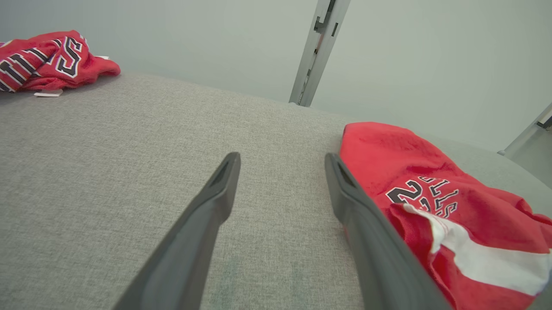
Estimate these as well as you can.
Q1. Distance of the spot at pixel [257, 246] from the lens (inches)?
A1. Around 6.5 inches

Q2. Distance of the spot at pixel [255, 157] from the lens (inches)?
A2. Around 9.5 inches

Q3. Distance of the spot at pixel [161, 185] from the lens (inches)?
A3. Around 7.3 inches

Q4. Distance of the spot at pixel [258, 38] from the lens (inches)?
A4. Around 23.0 inches

Q5. Distance of the spot at pixel [424, 66] from the lens (inches)?
A5. Around 26.0 inches

Q6. Distance of the spot at pixel [339, 29] from the lens (inches)?
A6. Around 23.0 inches

Q7. Tell me the distance between the camera and the spot at pixel [484, 260]. (in inches)
A7. Around 6.7 inches

Q8. I'm wondering how far the spot at pixel [424, 66] is from the spot at pixel [255, 157]. (in inches)
A8. Around 27.7 inches

